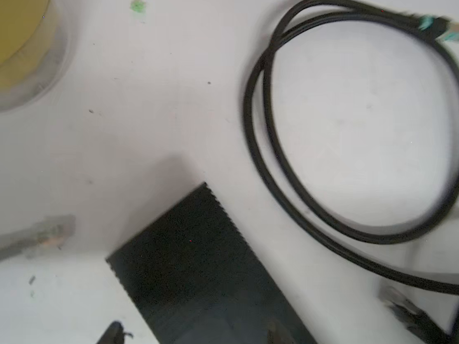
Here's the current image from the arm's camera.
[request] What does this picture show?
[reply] It shows a white surface with a looped dark cable, a flat black piece with zigzag edges, part of a round yellow item and a few other partly visible things.
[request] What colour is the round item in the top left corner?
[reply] It is yellow.
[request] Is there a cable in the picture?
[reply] Yes, a coiled cable is in view.
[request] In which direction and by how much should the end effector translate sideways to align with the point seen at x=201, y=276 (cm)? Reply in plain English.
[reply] Just about 0.6 cm to the right.
